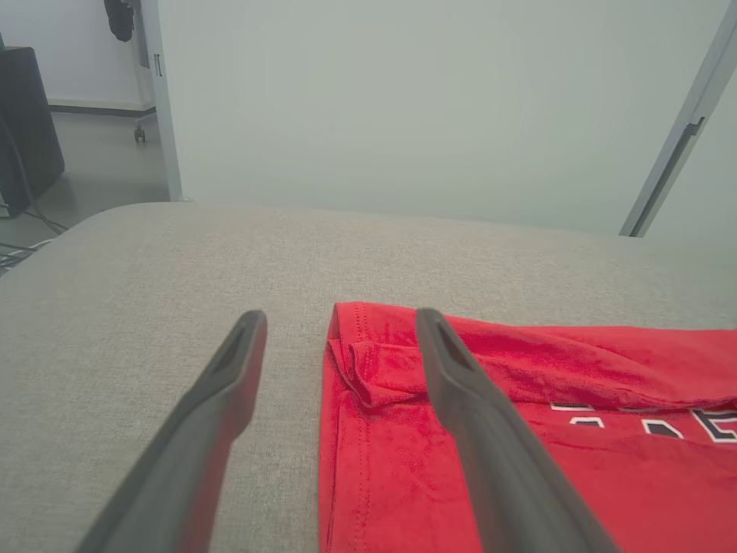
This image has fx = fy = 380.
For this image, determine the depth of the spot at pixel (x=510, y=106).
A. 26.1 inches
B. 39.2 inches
A
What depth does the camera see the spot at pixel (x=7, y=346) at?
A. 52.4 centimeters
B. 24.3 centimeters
B
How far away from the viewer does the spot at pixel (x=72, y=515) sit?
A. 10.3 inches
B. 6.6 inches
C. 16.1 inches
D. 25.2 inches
B
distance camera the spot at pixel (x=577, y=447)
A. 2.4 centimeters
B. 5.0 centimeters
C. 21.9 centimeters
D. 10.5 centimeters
C
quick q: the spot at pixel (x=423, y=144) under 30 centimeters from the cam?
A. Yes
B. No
B
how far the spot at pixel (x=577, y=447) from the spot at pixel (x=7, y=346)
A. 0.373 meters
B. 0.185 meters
A
